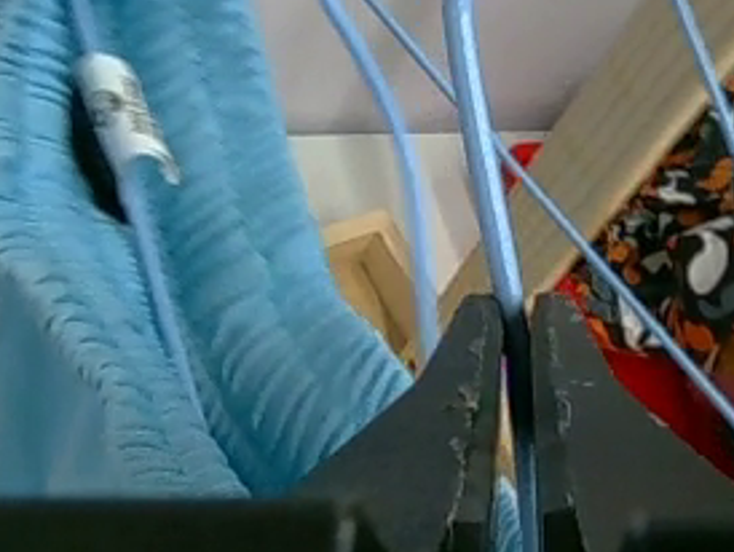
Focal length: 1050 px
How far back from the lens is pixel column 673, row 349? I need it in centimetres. 70.9
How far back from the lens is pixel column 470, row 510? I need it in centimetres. 7.5
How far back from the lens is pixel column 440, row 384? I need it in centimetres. 10.5
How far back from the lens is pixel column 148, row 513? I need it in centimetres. 3.6
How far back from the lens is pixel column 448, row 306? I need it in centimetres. 63.9
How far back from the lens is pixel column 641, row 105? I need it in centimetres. 44.1
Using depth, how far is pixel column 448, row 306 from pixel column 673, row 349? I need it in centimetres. 18.0
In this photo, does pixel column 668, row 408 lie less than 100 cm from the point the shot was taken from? yes
